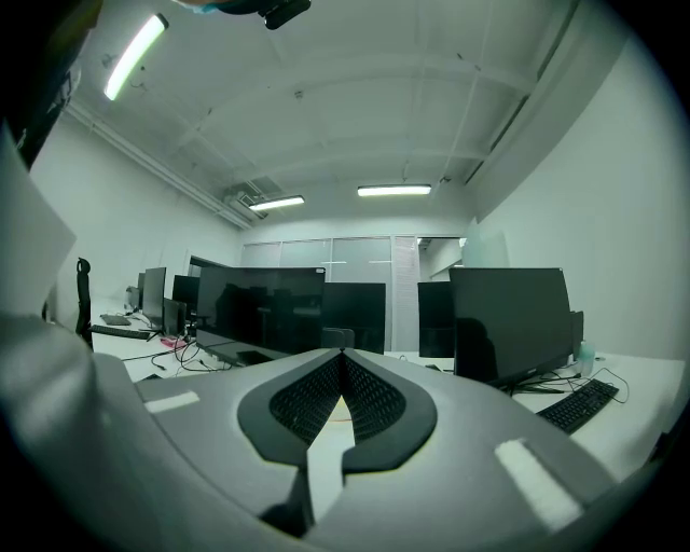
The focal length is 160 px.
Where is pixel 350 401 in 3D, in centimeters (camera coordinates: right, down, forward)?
(0.4, 8.5, 9.0)

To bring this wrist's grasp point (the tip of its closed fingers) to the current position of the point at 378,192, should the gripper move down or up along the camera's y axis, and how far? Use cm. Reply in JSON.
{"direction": "up", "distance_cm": 128.4}

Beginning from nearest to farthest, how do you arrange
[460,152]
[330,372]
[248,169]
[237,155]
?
[330,372]
[460,152]
[237,155]
[248,169]

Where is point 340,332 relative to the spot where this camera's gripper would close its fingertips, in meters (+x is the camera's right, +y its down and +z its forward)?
(-0.012, 0.172, 0.474)

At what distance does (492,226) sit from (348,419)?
10.126 feet

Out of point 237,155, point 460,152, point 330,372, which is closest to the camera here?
point 330,372

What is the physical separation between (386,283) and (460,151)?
2540 millimetres

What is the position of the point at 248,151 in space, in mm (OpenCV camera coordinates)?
(-1664, -2070, 2189)

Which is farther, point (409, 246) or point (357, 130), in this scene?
point (409, 246)

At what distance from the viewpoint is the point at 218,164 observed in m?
2.228

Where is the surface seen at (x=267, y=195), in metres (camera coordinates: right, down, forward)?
(-1.848, -1.819, 3.490)

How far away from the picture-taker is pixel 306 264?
3.134 meters

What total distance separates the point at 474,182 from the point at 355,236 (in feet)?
8.607

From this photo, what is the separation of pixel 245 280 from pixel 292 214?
3.278 m

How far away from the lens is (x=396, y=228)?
9.560 feet

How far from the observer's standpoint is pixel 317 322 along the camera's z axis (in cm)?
44.7

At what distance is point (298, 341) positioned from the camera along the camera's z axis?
1.467ft

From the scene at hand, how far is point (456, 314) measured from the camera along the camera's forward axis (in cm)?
40.0

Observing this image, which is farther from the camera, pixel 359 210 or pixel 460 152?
pixel 359 210

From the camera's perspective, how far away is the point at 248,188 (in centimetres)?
303.9

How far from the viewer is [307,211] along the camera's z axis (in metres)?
3.331

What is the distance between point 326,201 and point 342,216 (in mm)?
530

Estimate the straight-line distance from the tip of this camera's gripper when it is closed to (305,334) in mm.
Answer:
380

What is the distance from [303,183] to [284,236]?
1.219 metres

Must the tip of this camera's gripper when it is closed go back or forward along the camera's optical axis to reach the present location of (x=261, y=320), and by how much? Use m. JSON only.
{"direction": "forward", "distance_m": 0.370}

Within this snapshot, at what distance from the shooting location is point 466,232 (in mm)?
2390

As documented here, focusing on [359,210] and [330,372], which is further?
[359,210]
